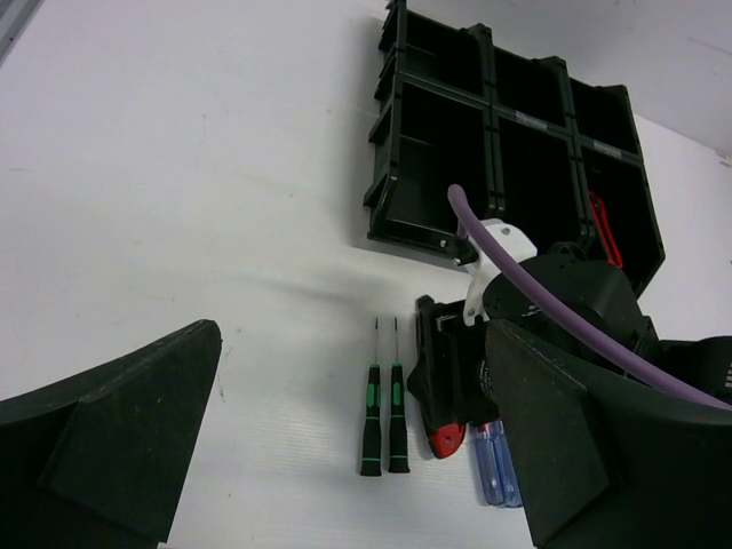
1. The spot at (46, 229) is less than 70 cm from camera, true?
Yes
